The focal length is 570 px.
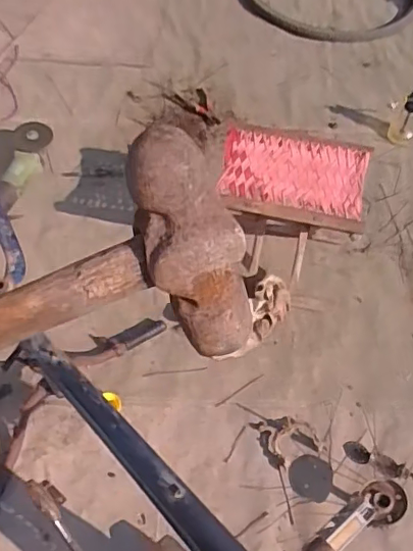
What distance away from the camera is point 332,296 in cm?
131.6

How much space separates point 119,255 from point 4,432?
102.2cm

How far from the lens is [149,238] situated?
0.251 metres

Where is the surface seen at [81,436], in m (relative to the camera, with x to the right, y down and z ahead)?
(-0.258, 0.331, 1.155)

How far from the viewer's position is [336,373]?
4.001 ft

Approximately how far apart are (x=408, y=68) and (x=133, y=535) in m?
1.431

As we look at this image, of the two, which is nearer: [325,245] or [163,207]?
[163,207]

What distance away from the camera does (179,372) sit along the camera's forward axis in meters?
1.228

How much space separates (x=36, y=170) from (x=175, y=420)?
2.556 feet

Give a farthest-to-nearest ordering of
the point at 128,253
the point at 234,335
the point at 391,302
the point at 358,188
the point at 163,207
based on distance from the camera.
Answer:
the point at 391,302 > the point at 358,188 > the point at 234,335 > the point at 128,253 > the point at 163,207

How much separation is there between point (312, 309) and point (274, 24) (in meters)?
1.002

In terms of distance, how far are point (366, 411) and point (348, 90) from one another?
93.6cm

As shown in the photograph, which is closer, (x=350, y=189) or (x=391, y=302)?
(x=350, y=189)

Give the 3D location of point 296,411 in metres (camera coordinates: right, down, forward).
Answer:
(0.188, 0.285, 1.153)

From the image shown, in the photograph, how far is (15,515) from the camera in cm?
106.0

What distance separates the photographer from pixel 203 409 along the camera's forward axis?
1167 millimetres

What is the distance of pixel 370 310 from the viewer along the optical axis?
129.8 cm

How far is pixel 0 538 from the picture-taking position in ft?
3.386

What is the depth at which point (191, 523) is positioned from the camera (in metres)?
0.523

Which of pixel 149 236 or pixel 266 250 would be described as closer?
pixel 149 236

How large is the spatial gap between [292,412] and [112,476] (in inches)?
15.21

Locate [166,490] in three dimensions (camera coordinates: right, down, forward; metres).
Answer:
(-0.040, 0.214, 0.549)

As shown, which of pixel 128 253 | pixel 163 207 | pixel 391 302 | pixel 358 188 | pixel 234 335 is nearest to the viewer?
pixel 163 207
